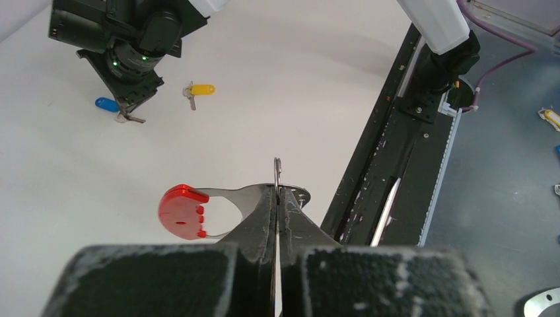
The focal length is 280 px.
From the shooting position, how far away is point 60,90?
1.699 feet

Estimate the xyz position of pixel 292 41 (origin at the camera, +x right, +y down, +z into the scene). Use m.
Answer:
(0.023, -0.254, 0.608)

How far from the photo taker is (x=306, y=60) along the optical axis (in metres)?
0.59

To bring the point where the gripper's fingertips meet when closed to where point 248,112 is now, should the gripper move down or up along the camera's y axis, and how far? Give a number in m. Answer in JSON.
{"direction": "up", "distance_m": 0.105}

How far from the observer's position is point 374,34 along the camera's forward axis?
637mm

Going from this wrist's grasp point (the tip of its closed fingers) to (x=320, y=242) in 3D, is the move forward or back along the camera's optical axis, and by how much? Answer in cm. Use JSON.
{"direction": "back", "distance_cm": 7.0}

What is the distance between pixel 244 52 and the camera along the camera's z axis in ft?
1.92

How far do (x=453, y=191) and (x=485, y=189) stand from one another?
6.2 centimetres

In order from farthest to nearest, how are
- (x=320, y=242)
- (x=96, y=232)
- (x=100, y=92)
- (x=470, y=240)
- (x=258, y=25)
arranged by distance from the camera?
(x=258, y=25) → (x=100, y=92) → (x=470, y=240) → (x=96, y=232) → (x=320, y=242)

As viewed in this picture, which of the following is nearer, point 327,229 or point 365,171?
point 327,229

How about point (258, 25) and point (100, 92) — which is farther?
point (258, 25)

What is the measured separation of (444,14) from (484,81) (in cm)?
30.2

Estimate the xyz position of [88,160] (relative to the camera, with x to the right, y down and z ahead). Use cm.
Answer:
(-32.4, 0.1, 47.2)

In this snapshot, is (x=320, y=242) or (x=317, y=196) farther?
(x=317, y=196)

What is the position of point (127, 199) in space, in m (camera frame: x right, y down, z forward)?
(-0.246, 0.064, 0.452)

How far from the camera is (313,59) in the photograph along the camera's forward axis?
0.59 m

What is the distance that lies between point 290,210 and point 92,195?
46.0cm

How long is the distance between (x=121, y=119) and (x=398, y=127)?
0.51 m

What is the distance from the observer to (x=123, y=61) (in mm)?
355

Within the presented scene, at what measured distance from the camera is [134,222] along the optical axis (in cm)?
43.9

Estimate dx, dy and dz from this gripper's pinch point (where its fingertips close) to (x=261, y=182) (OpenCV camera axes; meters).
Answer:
(-0.033, 0.021, 0.332)

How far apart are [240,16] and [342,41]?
233mm

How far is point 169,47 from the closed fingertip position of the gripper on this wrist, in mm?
257

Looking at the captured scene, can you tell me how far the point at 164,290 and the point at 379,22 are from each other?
2.445ft

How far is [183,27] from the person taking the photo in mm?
314

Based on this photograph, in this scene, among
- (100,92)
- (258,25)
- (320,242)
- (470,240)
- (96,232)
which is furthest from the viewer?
(258,25)

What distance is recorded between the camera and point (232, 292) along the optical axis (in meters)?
0.03
